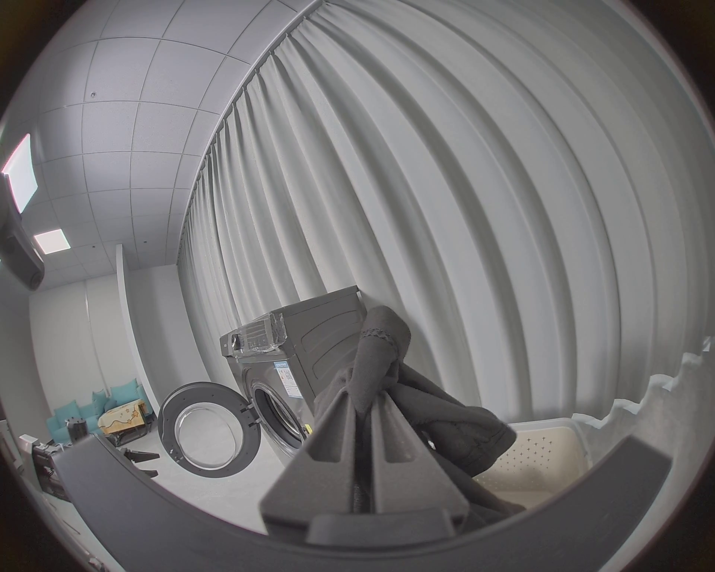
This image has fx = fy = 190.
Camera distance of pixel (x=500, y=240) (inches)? 19.9 inches
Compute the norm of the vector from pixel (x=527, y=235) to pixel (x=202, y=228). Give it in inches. 108.5 inches
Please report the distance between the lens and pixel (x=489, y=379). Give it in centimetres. 59.6 centimetres
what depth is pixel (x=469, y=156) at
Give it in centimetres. 48.3 centimetres
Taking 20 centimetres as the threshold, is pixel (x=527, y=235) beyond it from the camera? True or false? true
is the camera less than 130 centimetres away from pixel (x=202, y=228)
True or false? false
